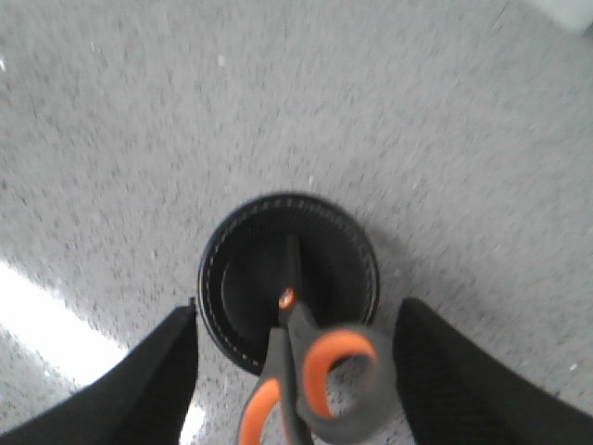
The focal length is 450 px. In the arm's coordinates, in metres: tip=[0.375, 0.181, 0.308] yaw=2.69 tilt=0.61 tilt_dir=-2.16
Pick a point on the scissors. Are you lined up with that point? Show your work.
Scissors: pixel (320, 380)
Where the gripper would land if lowered vertically: (291, 334)
Gap right in the picture ≈ 0.007 m
Gap up in the picture ≈ -0.013 m
Picture right, in the arm's axes = (cos(yaw), sin(yaw)) = (cos(2.69), sin(2.69)) = (-0.900, 0.436)
Picture up, in the arm's axes = (-sin(yaw), cos(yaw)) = (-0.436, -0.900)
Move = gap right * picture right + gap up * picture up = 0.007 * (-0.900, 0.436) + (-0.013) * (-0.436, -0.900) = (-0.001, 0.015) m
Target = tip + move = (0.375, 0.181) + (-0.001, 0.015) = (0.374, 0.196) m
Length of the move = sqrt((-0.001)^2 + 0.015^2) = 0.015 m
Lined up (within 0.02 m)? 0.015 < 0.02, so yes
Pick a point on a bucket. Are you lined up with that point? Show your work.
Bucket: pixel (233, 278)
Where the gripper would land if lowered vertically: (291, 334)
Gap right in the picture ≈ -0.024 m
Gap up in the picture ≈ 0.027 m
Picture right, in the arm's axes = (cos(yaw), sin(yaw)) = (cos(2.69), sin(2.69)) = (-0.900, 0.436)
Picture up, in the arm's axes = (-sin(yaw), cos(yaw)) = (-0.436, -0.900)
Move = gap right * picture right + gap up * picture up = -0.024 * (-0.900, 0.436) + 0.027 * (-0.436, -0.900) = (0.010, -0.035) m
Target = tip + move = (0.375, 0.181) + (0.010, -0.035) = (0.385, 0.146) m
Length of the move = sqrt(0.010^2 + (-0.035)^2) = 0.036 m
Lined up (within 0.02 m)? 0.036 >= 0.02, so no
